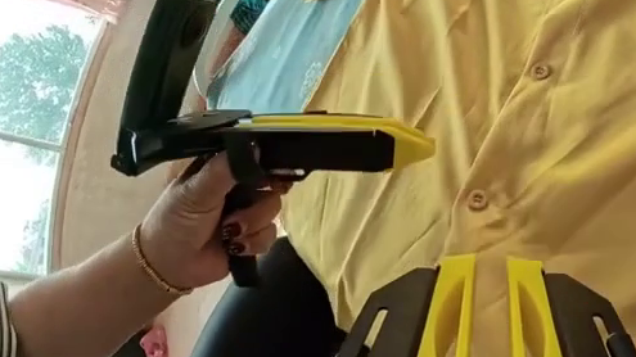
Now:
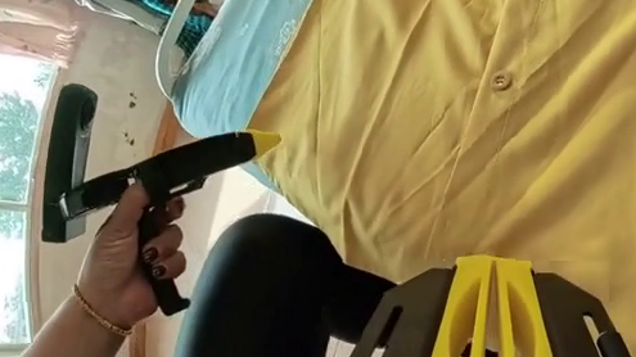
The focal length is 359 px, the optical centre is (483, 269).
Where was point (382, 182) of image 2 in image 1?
[374, 270]
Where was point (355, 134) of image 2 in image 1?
[356, 215]
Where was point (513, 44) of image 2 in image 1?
[495, 165]
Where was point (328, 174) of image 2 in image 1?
[329, 247]
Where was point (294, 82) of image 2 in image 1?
hidden
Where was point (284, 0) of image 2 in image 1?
[315, 34]
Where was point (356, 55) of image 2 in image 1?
hidden
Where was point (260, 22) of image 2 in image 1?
[290, 52]
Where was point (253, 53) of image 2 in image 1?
[281, 85]
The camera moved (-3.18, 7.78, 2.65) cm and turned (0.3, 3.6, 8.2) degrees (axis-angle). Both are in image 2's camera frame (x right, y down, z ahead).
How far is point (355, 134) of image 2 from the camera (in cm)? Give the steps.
Match in image 1: (356, 215)
Lens distortion: too large to triangulate
Estimated depth: about 25.8 cm
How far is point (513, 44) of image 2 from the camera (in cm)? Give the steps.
Match in image 1: (495, 165)
Lens distortion: too large to triangulate
Estimated depth: about 20.3 cm
